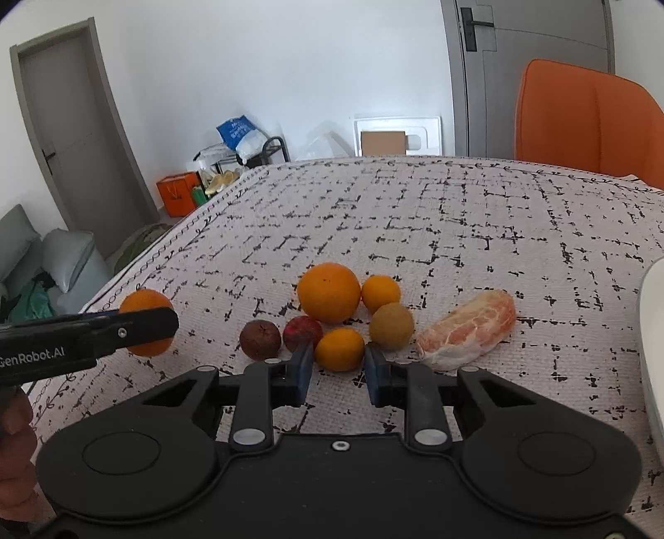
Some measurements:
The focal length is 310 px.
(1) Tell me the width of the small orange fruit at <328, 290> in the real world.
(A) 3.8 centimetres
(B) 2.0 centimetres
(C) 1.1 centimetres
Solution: (A) 3.8 centimetres
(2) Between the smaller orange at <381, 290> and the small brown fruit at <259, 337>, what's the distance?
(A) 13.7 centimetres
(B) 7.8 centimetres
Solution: (B) 7.8 centimetres
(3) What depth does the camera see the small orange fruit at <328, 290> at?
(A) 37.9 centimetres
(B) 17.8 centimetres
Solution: (B) 17.8 centimetres
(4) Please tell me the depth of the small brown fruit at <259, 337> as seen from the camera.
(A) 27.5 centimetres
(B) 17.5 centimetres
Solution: (B) 17.5 centimetres
